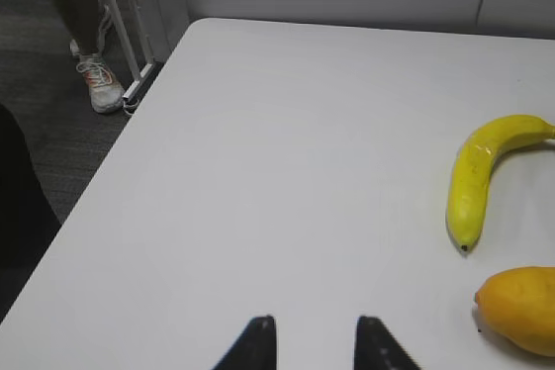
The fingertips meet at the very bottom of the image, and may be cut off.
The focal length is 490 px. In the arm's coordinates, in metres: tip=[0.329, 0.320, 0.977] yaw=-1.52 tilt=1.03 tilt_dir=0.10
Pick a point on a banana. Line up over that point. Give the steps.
Banana: at (485, 174)
Going straight down, the gripper lands: below the image
Gap right in the image ≈ 0.130 m
Gap up in the image ≈ 0.231 m
Image right, in the arm's axes = (cos(yaw), sin(yaw)) = (cos(-1.52), sin(-1.52)) = (0.051, -0.999)
Image up, in the arm's axes = (-sin(yaw), cos(yaw)) = (0.999, 0.051)
Move = gap right × image right + gap up × image up = 0.130 × (0.051, -0.999) + 0.231 × (0.999, 0.051) = (0.237, -0.118) m
Target = tip + move = (0.329, 0.320) + (0.237, -0.118) = (0.566, 0.202) m
Length of the move = √(0.237² + (-0.118)²) = 0.265 m
Lined up already (within 0.02 m)? 0.265 ≥ 0.02, so no
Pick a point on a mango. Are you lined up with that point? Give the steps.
Mango: at (551, 310)
Going straight down, the gripper lands: below the image
Gap right in the image ≈ 0.134 m
Gap up in the image ≈ 0.095 m
Image right, in the arm's axes = (cos(yaw), sin(yaw)) = (cos(-1.52), sin(-1.52)) = (0.051, -0.999)
Image up, in the arm's axes = (-sin(yaw), cos(yaw)) = (0.999, 0.051)
Move = gap right × image right + gap up × image up = 0.134 × (0.051, -0.999) + 0.095 × (0.999, 0.051) = (0.102, -0.129) m
Target = tip + move = (0.329, 0.320) + (0.102, -0.129) = (0.431, 0.191) m
Length of the move = √(0.102² + (-0.129)²) = 0.164 m
Lined up (within 0.02 m)? 0.164 ≥ 0.02, so no
